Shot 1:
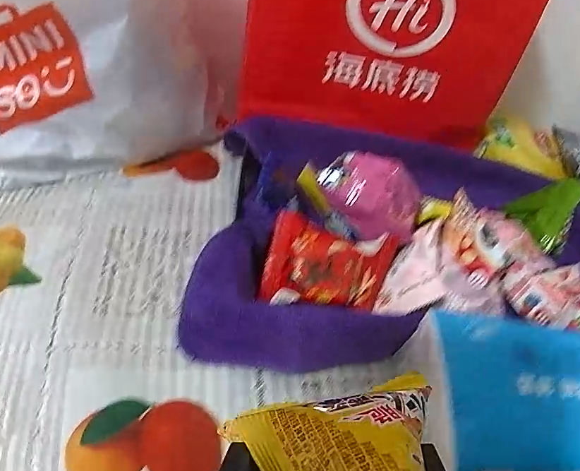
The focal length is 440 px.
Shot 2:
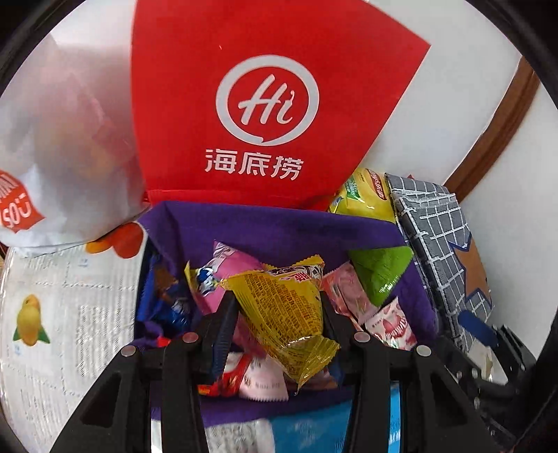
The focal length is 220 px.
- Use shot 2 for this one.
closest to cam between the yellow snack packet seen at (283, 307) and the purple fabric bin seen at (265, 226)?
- The yellow snack packet
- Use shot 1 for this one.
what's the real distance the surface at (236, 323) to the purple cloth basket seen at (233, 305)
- 0.009 metres
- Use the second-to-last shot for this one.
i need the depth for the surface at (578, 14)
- 0.385 metres
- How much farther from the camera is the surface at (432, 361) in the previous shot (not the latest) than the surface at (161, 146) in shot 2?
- 0.030 metres
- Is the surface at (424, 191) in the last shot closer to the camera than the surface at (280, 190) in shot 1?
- No
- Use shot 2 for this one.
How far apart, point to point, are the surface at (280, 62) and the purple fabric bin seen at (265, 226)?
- 0.176 metres
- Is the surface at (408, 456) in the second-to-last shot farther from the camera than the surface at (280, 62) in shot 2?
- No
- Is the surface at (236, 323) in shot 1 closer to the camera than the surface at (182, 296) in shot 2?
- No
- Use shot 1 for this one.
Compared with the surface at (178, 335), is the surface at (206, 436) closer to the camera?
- Yes
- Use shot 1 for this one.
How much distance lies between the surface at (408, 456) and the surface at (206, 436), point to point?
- 0.138 metres
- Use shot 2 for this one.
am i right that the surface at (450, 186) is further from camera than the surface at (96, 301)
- Yes
